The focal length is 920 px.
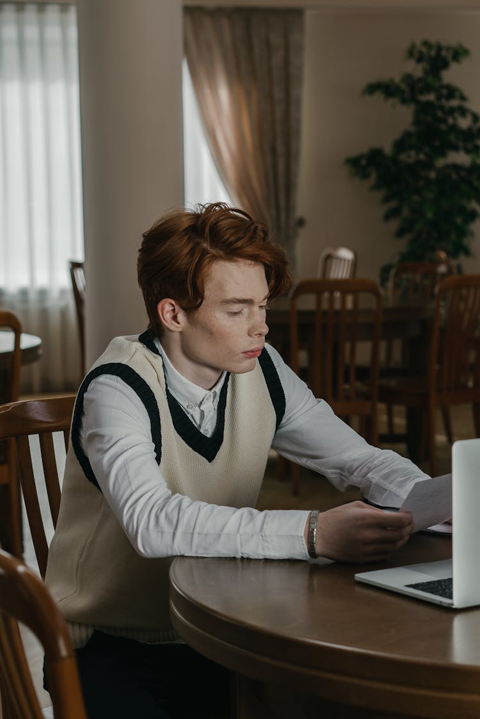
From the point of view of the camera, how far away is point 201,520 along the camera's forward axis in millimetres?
1182

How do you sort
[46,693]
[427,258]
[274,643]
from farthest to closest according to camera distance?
[427,258] > [46,693] > [274,643]

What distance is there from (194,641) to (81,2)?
8.74ft

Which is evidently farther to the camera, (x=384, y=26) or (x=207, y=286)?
(x=384, y=26)

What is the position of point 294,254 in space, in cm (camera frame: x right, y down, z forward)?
(42, -81, 710)

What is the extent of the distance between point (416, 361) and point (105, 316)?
1.77 metres

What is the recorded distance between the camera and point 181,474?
1377mm

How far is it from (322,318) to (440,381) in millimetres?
750

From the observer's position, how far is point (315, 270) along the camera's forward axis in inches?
282

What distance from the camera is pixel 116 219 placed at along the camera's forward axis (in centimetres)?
322

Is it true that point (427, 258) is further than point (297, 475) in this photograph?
Yes

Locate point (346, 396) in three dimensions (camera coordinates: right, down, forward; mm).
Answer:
(458, 158, 3947)

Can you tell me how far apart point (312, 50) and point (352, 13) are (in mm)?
400

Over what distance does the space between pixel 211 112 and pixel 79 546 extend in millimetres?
5853

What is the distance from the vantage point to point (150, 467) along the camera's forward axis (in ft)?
4.09

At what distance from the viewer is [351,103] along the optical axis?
23.0ft

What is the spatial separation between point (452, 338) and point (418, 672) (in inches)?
127

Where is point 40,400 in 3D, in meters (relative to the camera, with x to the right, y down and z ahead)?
(-0.33, 0.07, 1.53)

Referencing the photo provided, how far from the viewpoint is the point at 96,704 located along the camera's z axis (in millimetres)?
1225

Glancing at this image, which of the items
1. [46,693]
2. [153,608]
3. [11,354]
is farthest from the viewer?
[11,354]

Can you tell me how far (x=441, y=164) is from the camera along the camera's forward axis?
7.02 meters

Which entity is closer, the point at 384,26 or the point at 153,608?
the point at 153,608

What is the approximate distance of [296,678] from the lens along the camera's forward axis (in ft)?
2.96
